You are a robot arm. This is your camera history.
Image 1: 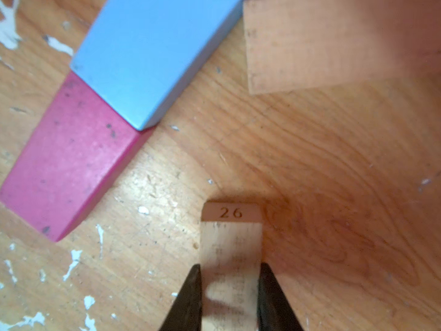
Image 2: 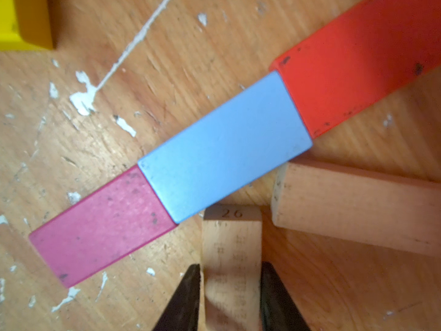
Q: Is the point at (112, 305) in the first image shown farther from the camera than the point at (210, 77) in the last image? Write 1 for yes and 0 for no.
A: 1
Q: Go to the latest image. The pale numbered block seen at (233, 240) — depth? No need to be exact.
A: About 8 centimetres
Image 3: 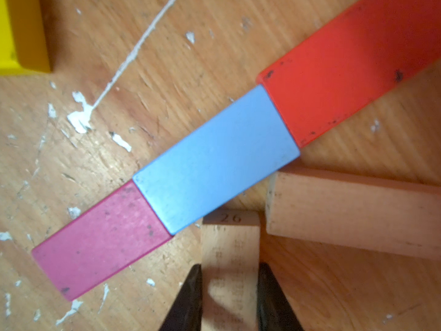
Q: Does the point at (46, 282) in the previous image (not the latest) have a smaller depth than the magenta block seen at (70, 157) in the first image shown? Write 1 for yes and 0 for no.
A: 0
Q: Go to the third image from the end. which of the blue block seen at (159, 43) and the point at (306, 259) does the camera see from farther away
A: The point at (306, 259)
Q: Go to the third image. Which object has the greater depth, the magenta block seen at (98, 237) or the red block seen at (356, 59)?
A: The magenta block
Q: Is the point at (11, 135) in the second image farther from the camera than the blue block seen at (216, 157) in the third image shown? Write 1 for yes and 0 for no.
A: 1
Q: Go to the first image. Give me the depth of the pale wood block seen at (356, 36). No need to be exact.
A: About 6 centimetres
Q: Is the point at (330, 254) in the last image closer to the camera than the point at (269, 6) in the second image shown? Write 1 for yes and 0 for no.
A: 0
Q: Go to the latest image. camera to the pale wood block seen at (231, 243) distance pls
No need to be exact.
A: About 8 centimetres
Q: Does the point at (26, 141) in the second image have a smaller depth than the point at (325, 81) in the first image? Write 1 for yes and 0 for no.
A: 0
